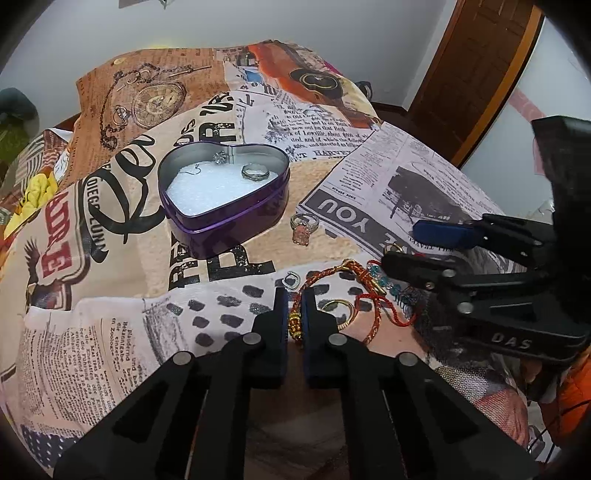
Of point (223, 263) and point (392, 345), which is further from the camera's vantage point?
point (223, 263)

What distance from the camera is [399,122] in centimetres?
170.1

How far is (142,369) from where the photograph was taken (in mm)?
81

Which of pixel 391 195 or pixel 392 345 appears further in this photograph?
pixel 391 195

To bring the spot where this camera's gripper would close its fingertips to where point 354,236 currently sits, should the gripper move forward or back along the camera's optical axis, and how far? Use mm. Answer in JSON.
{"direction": "forward", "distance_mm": 34}

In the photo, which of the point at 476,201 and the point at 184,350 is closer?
the point at 184,350

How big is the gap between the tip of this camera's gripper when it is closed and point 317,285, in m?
0.015

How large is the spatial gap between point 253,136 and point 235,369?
0.762ft

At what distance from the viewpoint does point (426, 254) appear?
158 mm

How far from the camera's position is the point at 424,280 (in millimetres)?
110

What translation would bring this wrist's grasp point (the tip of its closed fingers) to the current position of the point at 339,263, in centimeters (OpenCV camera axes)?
(2.9, -1.8, 1.8)

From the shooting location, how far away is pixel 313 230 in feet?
0.546

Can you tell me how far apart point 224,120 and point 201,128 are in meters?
0.030

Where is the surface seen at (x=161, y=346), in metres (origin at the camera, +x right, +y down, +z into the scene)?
(-0.070, 0.057, 0.094)

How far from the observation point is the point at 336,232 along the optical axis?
16.6cm

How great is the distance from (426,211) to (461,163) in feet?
3.707

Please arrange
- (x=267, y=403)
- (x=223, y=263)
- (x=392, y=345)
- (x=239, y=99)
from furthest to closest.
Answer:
(x=239, y=99), (x=223, y=263), (x=392, y=345), (x=267, y=403)

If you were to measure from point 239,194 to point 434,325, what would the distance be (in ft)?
0.500

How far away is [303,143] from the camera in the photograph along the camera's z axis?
0.775 feet

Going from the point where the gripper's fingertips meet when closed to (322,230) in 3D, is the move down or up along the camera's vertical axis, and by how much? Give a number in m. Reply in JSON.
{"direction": "up", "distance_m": 0.040}

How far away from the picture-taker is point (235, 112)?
0.234 meters

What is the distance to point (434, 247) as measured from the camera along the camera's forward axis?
16.0 centimetres

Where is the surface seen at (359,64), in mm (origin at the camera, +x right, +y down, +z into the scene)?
(486, -1314, 1303)

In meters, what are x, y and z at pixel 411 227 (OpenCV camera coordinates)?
(0.101, -0.009, 0.180)

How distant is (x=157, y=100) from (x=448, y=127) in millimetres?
1985

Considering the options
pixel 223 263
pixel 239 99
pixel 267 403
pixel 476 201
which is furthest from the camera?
pixel 239 99

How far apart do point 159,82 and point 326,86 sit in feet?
1.424
